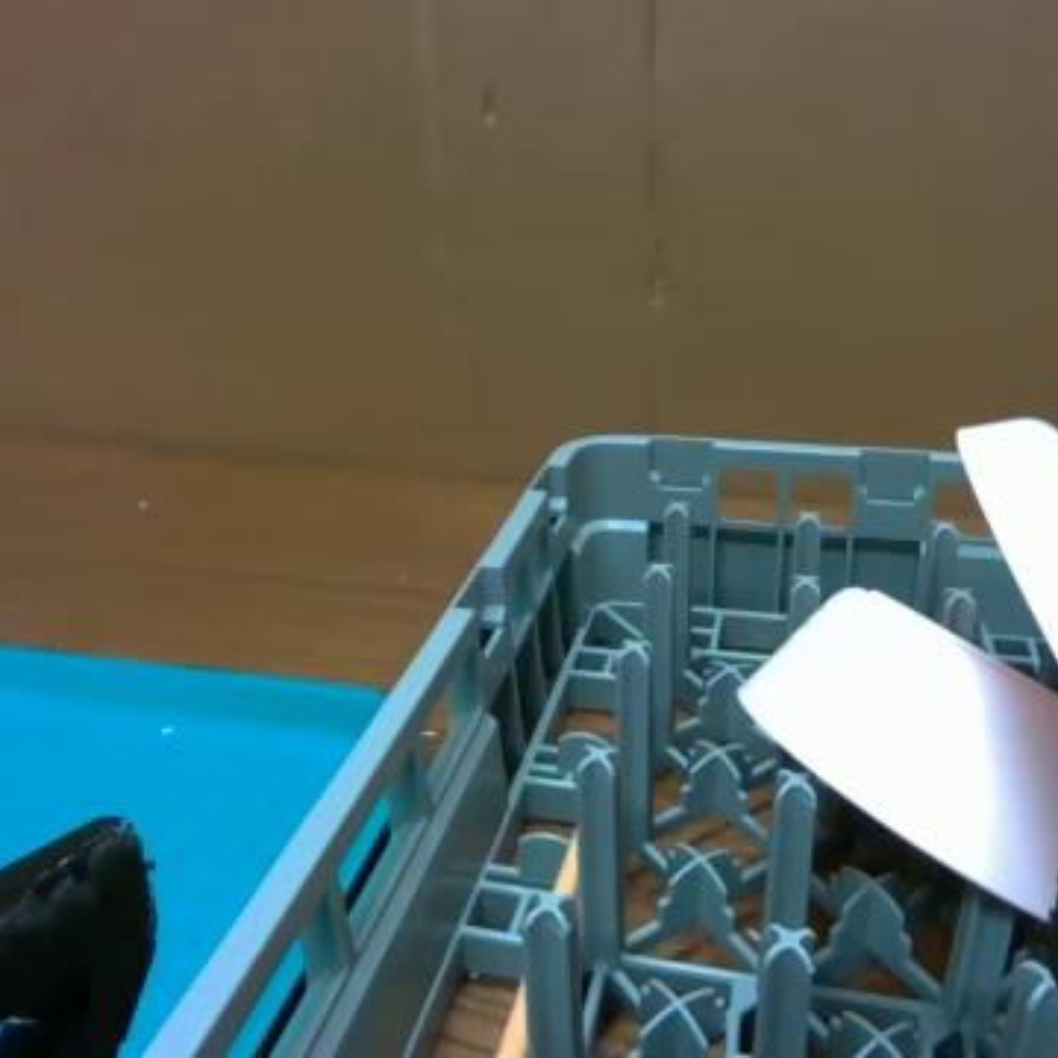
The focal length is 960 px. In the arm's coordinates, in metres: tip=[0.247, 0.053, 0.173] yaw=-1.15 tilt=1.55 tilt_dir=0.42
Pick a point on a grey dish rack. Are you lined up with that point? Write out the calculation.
Grey dish rack: at (612, 568)
Spot straight below the gripper: below the picture
Offset right in the picture: about 0.001 m
Offset up in the picture: about 0.334 m
Picture right, in the arm's axes = (cos(yaw), sin(yaw)) = (cos(-1.15), sin(-1.15)) = (0.408, -0.913)
Picture up, in the arm's axes = (-sin(yaw), cos(yaw)) = (0.913, 0.408)
Move = offset right * picture right + offset up * picture up = 0.001 * (0.408, -0.913) + 0.334 * (0.913, 0.408) = (0.305, 0.135) m
New position = tip + move = (0.247, 0.053) + (0.305, 0.135) = (0.552, 0.188) m
Distance to move = sqrt(0.305^2 + 0.135^2) = 0.334 m
Lined up (within 0.02 m)? 0.334 >= 0.02, so no
